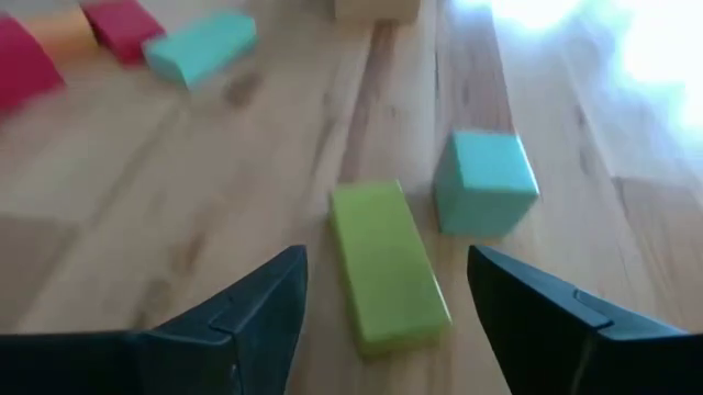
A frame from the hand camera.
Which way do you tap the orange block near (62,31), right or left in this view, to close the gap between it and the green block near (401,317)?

Right.

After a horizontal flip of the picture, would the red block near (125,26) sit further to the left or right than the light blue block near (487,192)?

Right.

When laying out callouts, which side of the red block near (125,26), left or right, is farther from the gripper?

Left.

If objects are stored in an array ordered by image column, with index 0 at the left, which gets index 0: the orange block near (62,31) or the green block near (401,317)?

The orange block.

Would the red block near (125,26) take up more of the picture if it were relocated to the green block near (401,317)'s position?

Yes.

